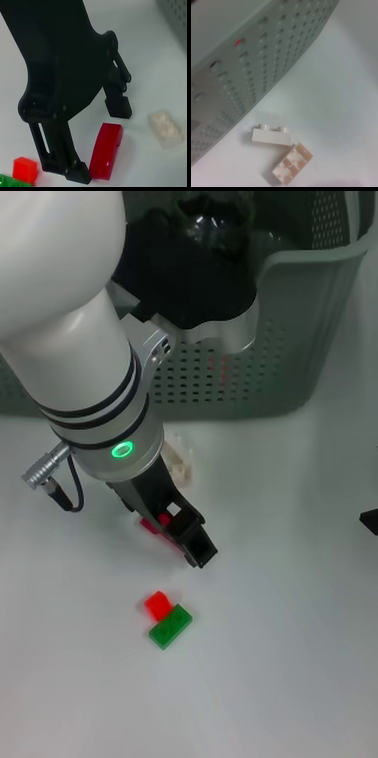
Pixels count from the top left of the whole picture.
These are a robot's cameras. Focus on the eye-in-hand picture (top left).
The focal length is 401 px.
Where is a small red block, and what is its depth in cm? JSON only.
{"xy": [25, 168], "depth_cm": 30.5}
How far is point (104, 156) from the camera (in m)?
0.30
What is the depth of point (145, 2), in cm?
43.6
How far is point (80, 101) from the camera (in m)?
0.25
